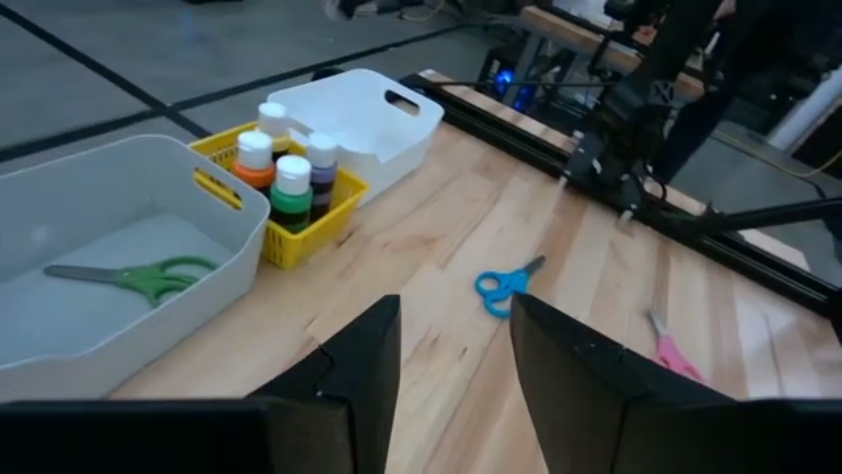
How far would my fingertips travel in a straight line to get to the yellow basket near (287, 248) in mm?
~280 mm
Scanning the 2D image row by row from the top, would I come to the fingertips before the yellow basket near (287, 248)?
no
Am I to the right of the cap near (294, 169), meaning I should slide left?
yes
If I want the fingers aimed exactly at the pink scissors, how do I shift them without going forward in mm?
251 mm right, 203 mm down
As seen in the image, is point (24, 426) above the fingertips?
no
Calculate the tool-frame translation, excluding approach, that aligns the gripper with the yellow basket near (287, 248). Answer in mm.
126 mm left, 73 mm down
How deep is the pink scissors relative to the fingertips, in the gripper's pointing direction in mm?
~295 mm
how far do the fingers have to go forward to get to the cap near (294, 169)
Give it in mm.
~239 mm
